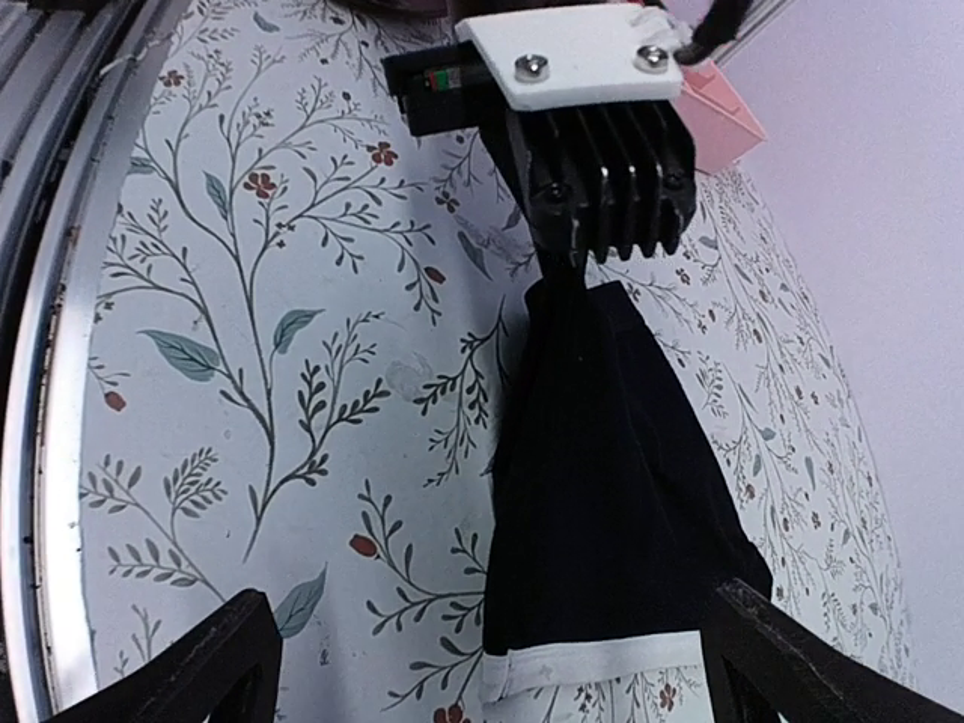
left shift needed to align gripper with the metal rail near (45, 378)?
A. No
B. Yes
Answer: B. Yes
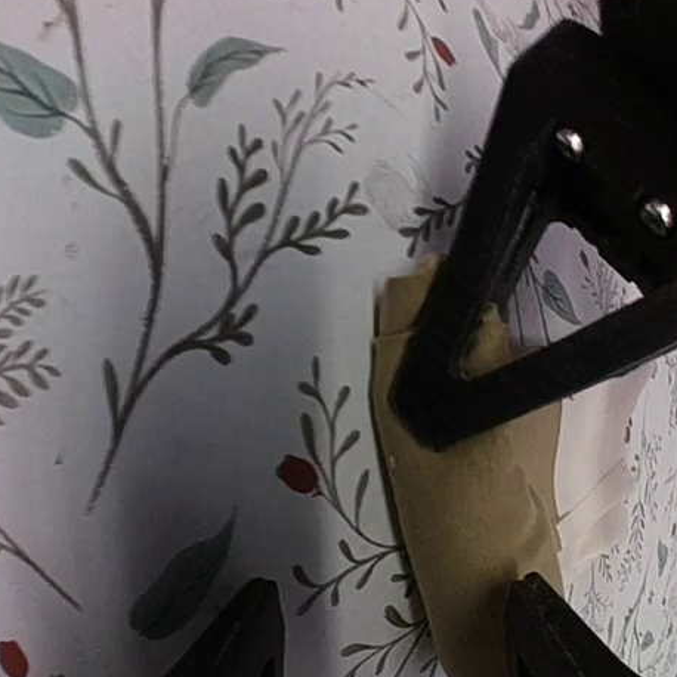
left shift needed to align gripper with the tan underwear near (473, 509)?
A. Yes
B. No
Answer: B. No
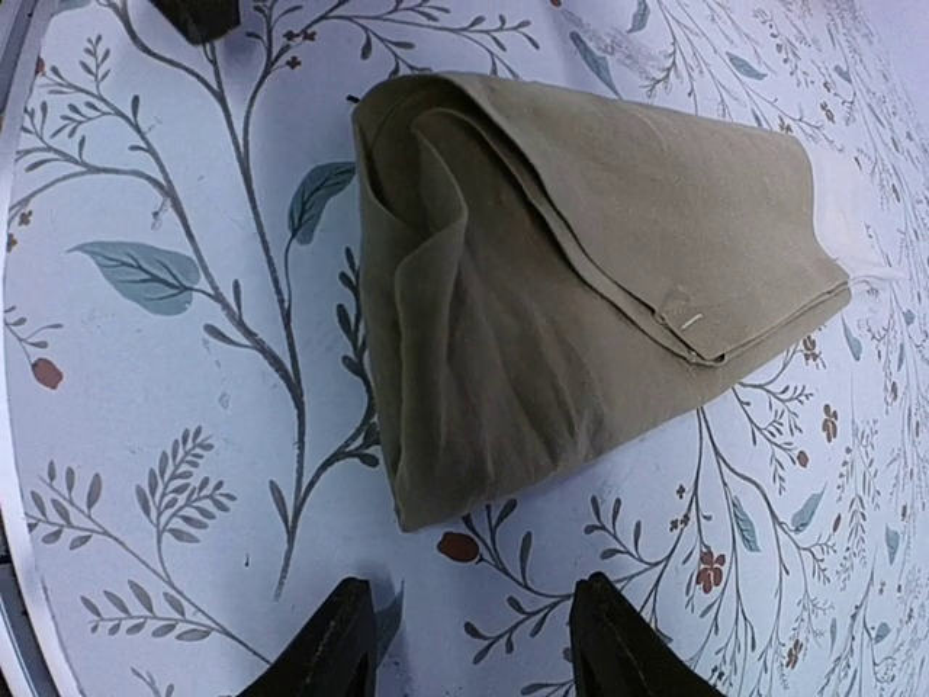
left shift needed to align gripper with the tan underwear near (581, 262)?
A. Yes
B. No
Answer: B. No
